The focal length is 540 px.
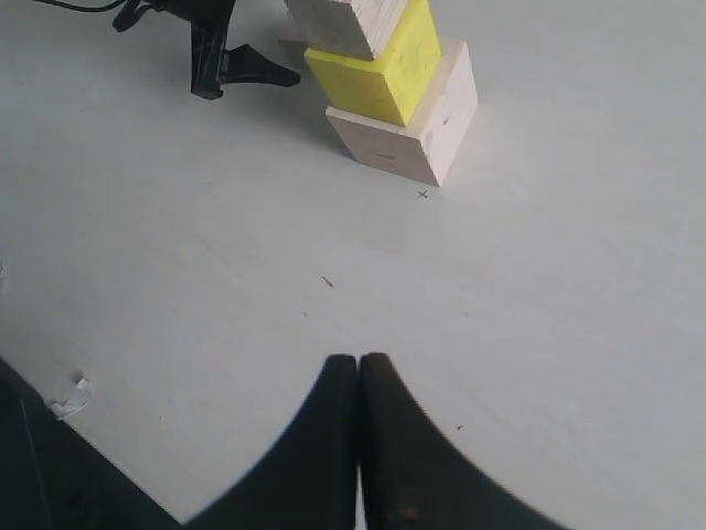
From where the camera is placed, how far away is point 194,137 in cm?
55.6

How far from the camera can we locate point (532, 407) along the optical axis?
0.367m

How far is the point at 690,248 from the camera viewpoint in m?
0.365

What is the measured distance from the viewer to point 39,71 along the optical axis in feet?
2.251

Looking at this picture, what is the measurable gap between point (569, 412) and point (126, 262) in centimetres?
41.3

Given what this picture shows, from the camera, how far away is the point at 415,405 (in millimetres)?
93

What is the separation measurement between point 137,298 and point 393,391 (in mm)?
468

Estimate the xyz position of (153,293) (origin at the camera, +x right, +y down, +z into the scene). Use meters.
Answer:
(-0.184, 0.046, 0.511)

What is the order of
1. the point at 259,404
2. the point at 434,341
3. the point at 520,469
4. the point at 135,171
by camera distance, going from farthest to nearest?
the point at 135,171 → the point at 259,404 → the point at 434,341 → the point at 520,469

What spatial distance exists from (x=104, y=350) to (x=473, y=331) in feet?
1.112

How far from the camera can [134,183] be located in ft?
1.853

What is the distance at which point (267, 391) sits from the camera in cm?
43.8

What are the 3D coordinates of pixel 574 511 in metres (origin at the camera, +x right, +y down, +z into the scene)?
(0.138, 0.165, 0.340)

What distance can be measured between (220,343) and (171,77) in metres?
0.309

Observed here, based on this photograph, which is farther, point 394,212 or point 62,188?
point 62,188

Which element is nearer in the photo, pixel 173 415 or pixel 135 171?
pixel 173 415

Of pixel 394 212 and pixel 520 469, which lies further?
pixel 394 212

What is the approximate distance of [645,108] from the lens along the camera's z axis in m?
0.406

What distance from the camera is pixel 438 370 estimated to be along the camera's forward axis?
15.59 inches

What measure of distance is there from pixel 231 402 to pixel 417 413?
386 millimetres

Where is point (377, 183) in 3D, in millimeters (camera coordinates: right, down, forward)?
(24, -52, 464)

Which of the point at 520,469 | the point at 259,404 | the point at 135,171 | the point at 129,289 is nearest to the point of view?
the point at 520,469

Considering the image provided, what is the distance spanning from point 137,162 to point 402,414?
54.9cm
